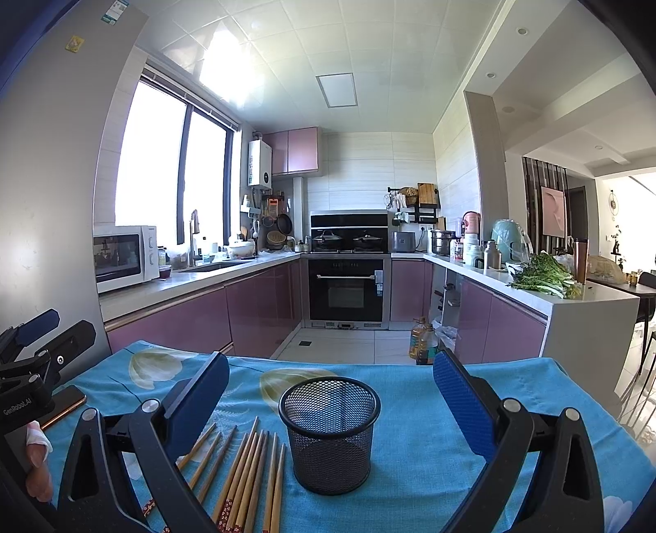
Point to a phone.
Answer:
(62, 406)

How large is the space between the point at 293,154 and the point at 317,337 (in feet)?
6.672

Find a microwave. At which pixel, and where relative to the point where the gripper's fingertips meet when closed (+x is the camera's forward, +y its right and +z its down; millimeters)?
(123, 256), offset (604, -804, -142)

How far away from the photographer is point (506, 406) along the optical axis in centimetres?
6.1

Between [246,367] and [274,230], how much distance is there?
8.667ft

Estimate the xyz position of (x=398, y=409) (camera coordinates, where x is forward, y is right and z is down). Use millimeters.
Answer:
(305, 94, 172)

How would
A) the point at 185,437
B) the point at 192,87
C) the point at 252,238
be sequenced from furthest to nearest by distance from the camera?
1. the point at 252,238
2. the point at 192,87
3. the point at 185,437

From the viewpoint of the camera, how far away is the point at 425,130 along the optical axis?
2.447 meters

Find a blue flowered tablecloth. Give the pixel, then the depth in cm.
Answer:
(418, 410), 29.8 cm

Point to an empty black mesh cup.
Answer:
[329, 435]

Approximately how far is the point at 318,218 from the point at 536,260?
2446 mm

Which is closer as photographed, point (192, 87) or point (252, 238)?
point (192, 87)

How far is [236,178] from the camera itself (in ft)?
7.455

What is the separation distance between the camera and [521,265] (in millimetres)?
765

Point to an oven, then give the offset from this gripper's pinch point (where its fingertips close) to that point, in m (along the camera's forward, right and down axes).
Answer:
(349, 287), offset (2.364, 0.190, 0.001)

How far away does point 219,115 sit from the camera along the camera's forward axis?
70.68 inches

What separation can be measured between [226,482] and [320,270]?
235.2 cm

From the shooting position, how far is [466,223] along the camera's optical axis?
5.329 ft

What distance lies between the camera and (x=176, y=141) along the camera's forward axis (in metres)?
1.456

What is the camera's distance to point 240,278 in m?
1.376

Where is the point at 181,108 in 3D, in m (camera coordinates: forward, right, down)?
(1.391, -1.192, -1.407)

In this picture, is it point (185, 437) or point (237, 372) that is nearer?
point (185, 437)
